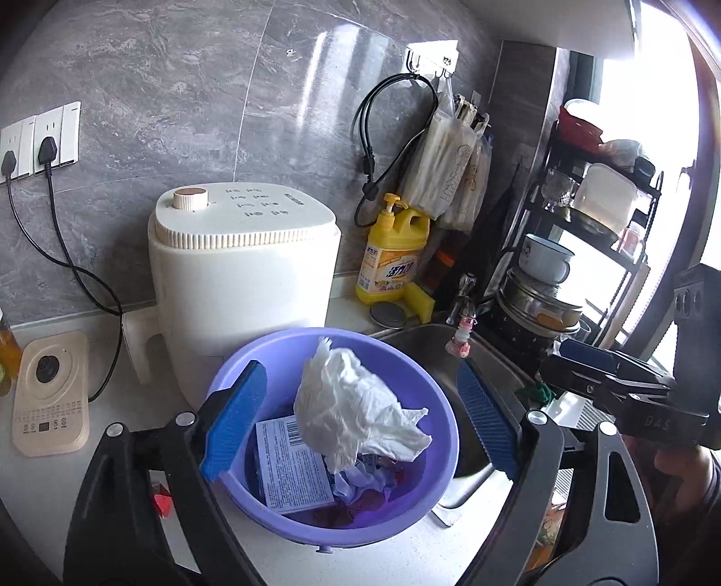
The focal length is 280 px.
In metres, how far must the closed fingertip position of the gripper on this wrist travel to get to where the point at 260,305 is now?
0.137

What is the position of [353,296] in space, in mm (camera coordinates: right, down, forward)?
(-13, 16, 628)

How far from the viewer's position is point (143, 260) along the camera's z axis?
0.338m

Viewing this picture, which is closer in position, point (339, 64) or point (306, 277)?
point (306, 277)

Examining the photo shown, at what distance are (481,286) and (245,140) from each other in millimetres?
597

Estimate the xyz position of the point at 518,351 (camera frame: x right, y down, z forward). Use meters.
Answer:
(0.356, 0.139, 0.536)

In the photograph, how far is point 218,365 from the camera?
0.239m

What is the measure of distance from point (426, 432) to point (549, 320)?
41.5cm

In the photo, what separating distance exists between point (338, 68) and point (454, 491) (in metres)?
0.652

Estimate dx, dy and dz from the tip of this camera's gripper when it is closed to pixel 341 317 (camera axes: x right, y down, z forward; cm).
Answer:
(-3.7, 2.2, 42.4)

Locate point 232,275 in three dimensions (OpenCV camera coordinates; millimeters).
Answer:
(-101, -11, 204)

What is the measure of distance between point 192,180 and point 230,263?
240 mm

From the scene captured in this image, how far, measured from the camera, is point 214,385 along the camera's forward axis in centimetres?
17.6

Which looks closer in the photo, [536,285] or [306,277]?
[306,277]

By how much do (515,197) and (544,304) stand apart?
26.6cm

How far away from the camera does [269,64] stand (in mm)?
291

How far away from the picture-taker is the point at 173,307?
20.4cm

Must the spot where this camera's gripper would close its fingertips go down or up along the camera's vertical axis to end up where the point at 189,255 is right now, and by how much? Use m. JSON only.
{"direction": "up", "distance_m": 0.060}

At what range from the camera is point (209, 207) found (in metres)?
0.234

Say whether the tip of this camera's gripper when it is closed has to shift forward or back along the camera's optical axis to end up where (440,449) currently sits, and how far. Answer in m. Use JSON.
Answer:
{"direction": "forward", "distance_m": 0.055}

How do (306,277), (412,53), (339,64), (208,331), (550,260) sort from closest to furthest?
(208,331) → (306,277) → (339,64) → (412,53) → (550,260)

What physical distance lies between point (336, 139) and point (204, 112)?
22.9cm

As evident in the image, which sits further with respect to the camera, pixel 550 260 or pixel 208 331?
pixel 550 260

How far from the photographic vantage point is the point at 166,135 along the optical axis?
0.268 m

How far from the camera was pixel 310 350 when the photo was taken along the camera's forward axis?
26.0cm

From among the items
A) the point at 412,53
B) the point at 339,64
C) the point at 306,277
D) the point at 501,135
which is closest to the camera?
the point at 306,277

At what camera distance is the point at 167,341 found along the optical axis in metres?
0.242
